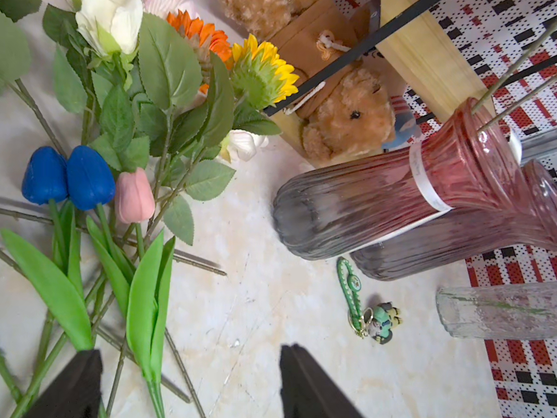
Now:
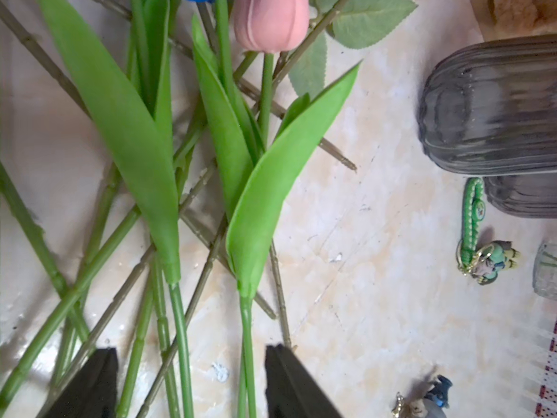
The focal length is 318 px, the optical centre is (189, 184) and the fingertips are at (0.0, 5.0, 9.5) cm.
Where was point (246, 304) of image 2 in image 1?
[154, 388]
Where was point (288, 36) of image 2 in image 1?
[141, 214]
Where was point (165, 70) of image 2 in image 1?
[73, 247]
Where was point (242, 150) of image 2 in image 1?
[123, 282]
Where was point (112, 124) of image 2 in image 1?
[42, 286]
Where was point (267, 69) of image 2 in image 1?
[140, 230]
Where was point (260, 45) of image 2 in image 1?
[129, 221]
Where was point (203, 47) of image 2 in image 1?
[94, 231]
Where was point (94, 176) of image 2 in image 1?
[39, 317]
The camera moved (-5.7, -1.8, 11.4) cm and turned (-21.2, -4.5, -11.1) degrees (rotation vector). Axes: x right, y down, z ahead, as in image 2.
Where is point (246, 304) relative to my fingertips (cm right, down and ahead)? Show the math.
Same point in image 1: (154, 388)
Lens distortion: small
With the camera's turn undone = (154, 388) rotated by (21.2, 4.5, 11.1) degrees = (160, 242)
Shift in x = 160 - 246 = -86 px
Pixels from centre = 160 - 189 = -29 px
Depth = (focal length × move right - pixels from centre × move ahead) / shift = (318 × (-5.7) - (-29) × 11.4) / (-86) = (-1812.6 - (-330.6)) / (-86) = -1482 / (-86) = 17.2 cm
Right of the camera ≈ 3.1 cm
Down from the camera ≈ 6.1 cm
From the fingertips = (right, down, depth) - fingertips = (3.1, 6.1, 17.2) - (0.0, 5.0, 9.5) = (3.1, 1.1, 7.7) cm
Would closing now pinch that exact spot? no
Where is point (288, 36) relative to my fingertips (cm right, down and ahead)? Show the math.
Same point in image 1: (141, 214)
Lens distortion: small
With the camera's turn undone = (141, 214) rotated by (21.2, 4.5, 11.1) degrees = (172, 87)
Shift in x = 172 - 288 = -116 px
Pixels from centre = 172 - 189 = -17 px
Depth = (focal length × move right - pixels from centre × move ahead) / shift = (318 × (-5.7) - (-17) × 11.4) / (-116) = (-1812.6 - (-193.8)) / (-116) = -1618.8 / (-116) = 14.0 cm
Right of the camera ≈ 4.4 cm
Down from the camera ≈ -6.1 cm
From the fingertips = (right, down, depth) - fingertips = (4.4, -6.1, 14.0) - (0.0, 5.0, 9.5) = (4.4, -11.1, 4.5) cm
Would closing now pinch that exact spot? no
